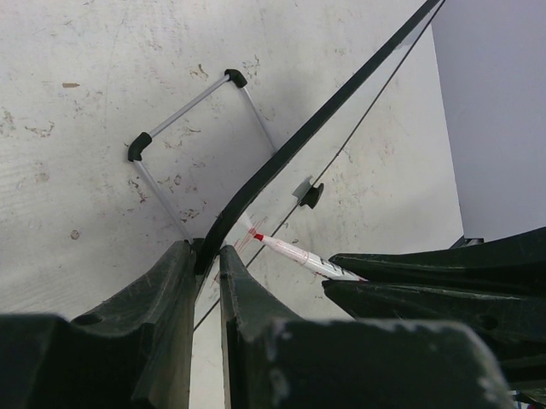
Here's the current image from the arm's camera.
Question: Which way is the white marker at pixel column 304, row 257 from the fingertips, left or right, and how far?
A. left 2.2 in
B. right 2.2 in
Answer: B

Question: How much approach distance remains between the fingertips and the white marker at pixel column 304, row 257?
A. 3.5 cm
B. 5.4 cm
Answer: A

